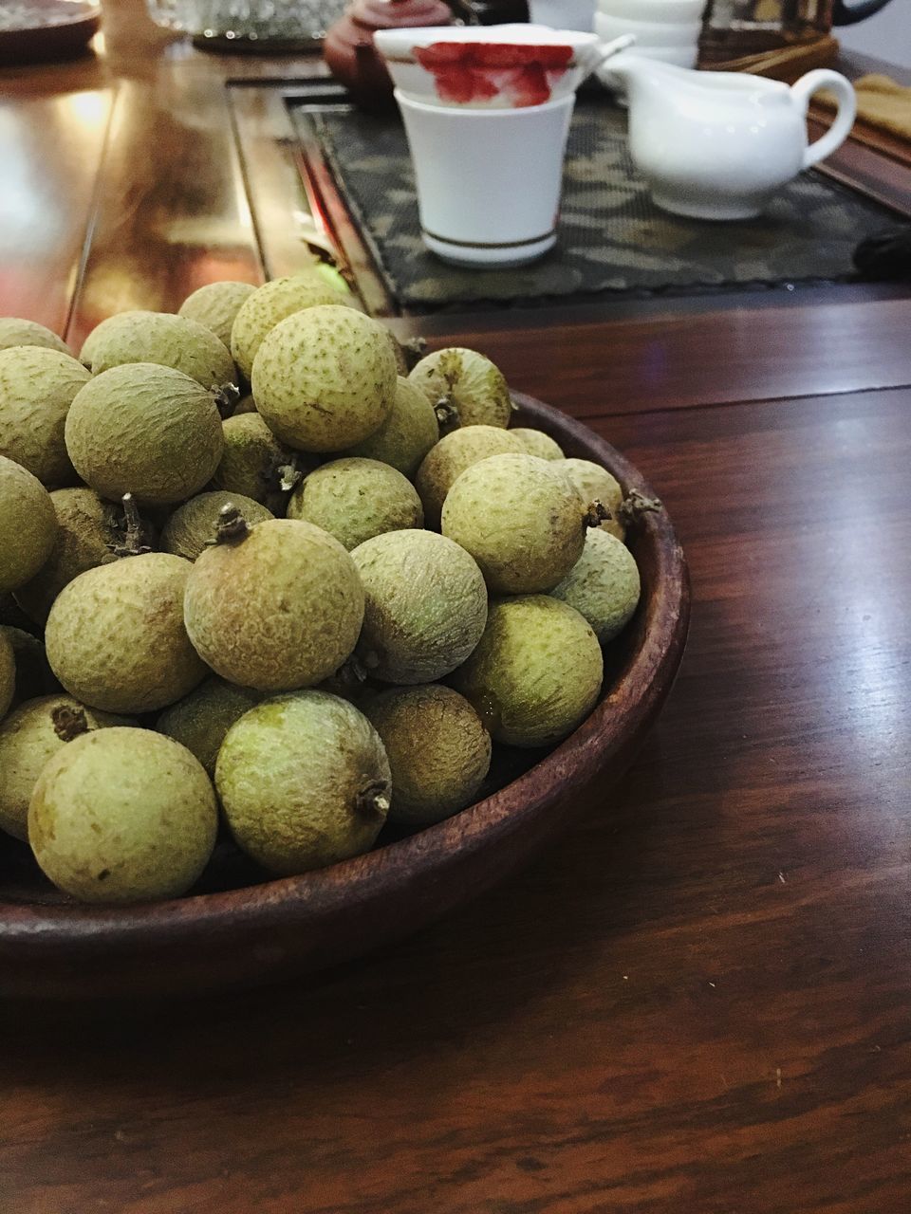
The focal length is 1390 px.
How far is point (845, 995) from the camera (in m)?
0.393
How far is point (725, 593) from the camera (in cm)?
48.8
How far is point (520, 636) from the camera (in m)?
0.415
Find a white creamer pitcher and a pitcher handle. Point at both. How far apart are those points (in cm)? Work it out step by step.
White creamer pitcher: at (724, 134), depth ≈ 71.4 cm
Pitcher handle: at (841, 114), depth ≈ 75.1 cm
Offset in the image plane ≈ 7.4 cm
Depth offset = 75.1 - 71.4 = 3.7 cm
Straight-line distance = sqrt(offset in the image plane^2 + depth offset^2) = sqrt(7.4^2 + 3.7^2) = 8.3 cm
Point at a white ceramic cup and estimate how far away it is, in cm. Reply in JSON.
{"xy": [487, 178], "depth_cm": 66.2}
